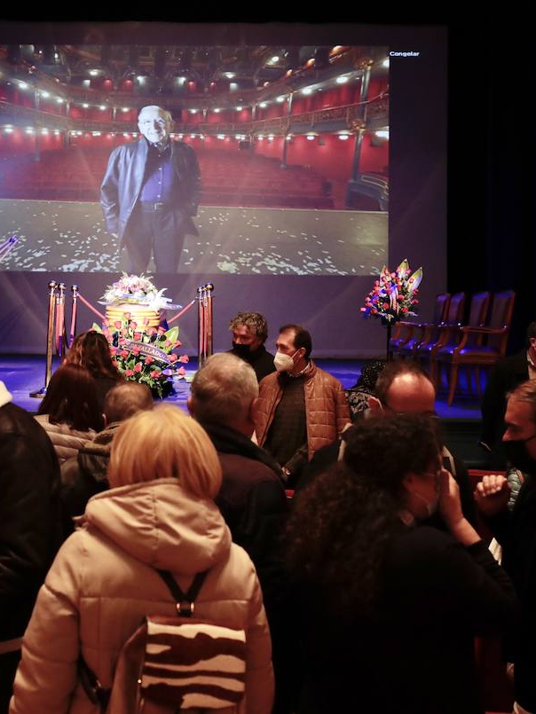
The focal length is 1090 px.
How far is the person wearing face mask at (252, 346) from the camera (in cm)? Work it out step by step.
Endpoints: (246, 312), (260, 381)
Real size ≈ 34.3 cm
Apparent size = √((260 - 246)² + (381 - 312)²) = 70 px
Depth = focal length · real size / apparent size = 1090 · 34.3 / 70 = 534.1 cm
